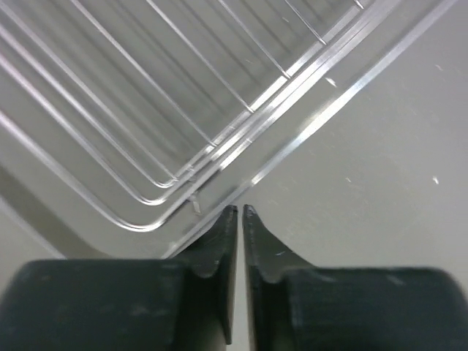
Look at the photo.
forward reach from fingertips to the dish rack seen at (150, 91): 80 mm
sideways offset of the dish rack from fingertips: 59 mm left
